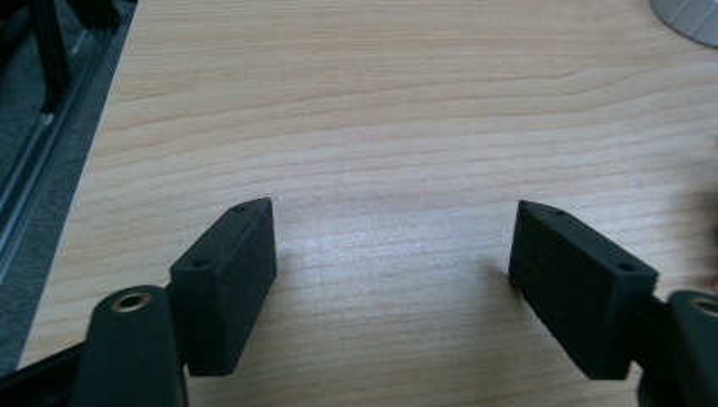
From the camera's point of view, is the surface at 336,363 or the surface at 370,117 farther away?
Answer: the surface at 370,117
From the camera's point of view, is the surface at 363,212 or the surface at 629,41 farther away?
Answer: the surface at 629,41
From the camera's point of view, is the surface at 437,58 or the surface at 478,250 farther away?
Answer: the surface at 437,58
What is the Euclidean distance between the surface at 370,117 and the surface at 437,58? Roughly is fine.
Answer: ~0.06 m
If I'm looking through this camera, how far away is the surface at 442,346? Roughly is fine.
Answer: ~0.14 m
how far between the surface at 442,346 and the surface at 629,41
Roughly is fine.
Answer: ~0.21 m
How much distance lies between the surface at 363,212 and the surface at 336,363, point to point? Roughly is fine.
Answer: ~0.06 m
